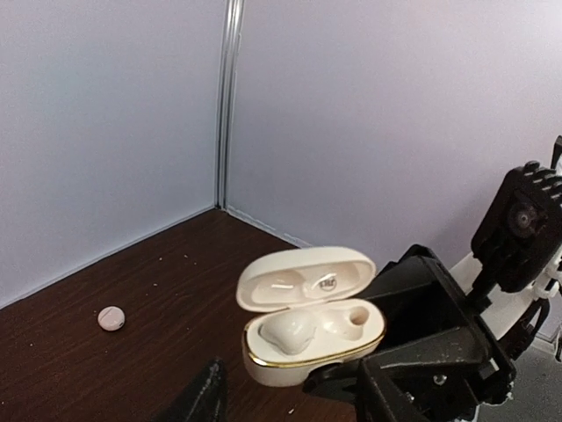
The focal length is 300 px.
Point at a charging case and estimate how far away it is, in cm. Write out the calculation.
Position in the image: (291, 286)
Opposite edges: (301, 249), (318, 367)
Span in pixels = √((318 - 301)² + (367 - 249)²) = 119 px
Physical span ≈ 4.2 cm
Distance = focal length · physical span / span in pixels = 300 · 4.2 / 119 = 10.6 cm
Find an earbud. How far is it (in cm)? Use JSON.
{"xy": [290, 330], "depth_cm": 8.8}
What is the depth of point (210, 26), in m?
0.64
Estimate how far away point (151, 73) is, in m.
0.56
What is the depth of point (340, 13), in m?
0.54
